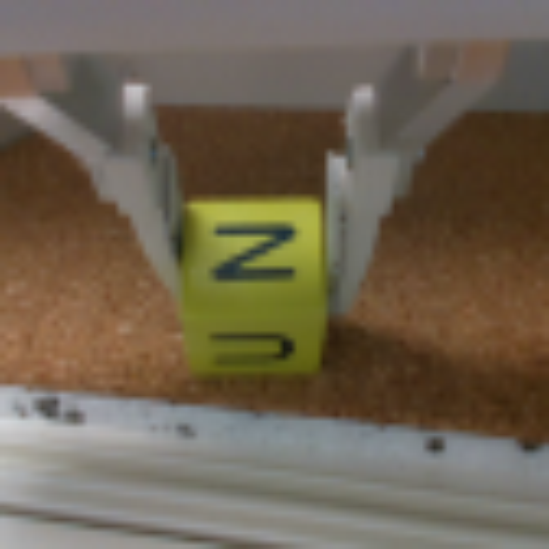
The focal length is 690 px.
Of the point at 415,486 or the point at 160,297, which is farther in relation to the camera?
the point at 160,297

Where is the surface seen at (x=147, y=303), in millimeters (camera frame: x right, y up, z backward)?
(-44, -9, -224)

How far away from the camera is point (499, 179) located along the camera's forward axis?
1.031ft

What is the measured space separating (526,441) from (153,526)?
8.9 cm

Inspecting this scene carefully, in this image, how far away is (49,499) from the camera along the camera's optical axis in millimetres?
165

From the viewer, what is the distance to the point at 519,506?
0.16m

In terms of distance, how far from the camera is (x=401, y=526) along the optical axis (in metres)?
0.15

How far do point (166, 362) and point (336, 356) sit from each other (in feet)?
0.16

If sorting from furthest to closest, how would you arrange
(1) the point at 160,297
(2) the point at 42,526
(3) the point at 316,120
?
(3) the point at 316,120
(1) the point at 160,297
(2) the point at 42,526

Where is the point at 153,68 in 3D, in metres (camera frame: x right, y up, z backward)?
(-0.084, 0.137, -0.456)

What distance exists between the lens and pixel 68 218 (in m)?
0.29

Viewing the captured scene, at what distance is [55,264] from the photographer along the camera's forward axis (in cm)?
25.1

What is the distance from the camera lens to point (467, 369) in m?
0.18

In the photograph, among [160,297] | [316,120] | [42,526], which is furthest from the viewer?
[316,120]

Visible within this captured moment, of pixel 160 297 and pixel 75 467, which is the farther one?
pixel 160 297

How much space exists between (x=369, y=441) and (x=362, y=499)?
0.051ft

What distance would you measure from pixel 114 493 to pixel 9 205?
7.00 inches

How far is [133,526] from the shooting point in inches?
6.19

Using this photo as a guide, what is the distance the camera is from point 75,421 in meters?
0.19

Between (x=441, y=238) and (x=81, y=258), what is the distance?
13.4cm

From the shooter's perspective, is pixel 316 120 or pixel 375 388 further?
pixel 316 120

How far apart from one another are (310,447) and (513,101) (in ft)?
1.01

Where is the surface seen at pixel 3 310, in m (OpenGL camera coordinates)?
(-0.089, -0.011, -0.222)
